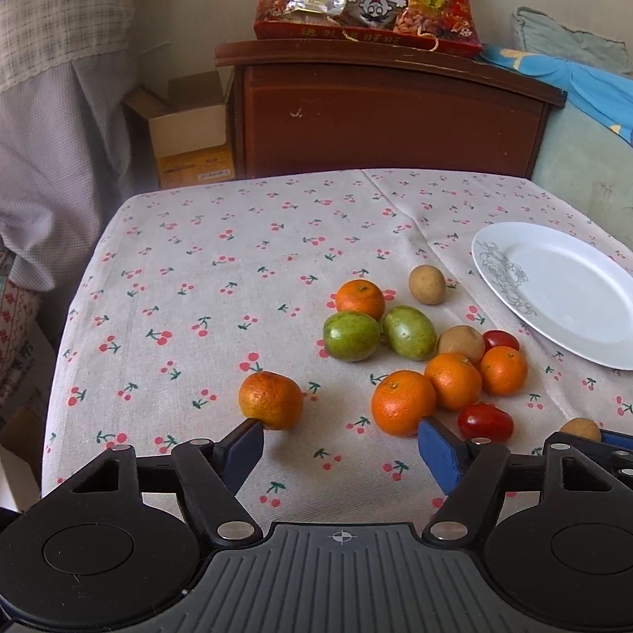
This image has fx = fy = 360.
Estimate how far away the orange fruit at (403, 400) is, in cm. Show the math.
Real size: about 3.3 cm
Edges: (381, 429), (423, 376)
Apparent size = sqrt((423 - 381)^2 + (429 - 376)^2) = 68 px
Distance = focal length * real size / apparent size = 360 * 3.3 / 68 = 17.5 cm
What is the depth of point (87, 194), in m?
0.38
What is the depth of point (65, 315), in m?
0.44
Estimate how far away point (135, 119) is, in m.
0.43
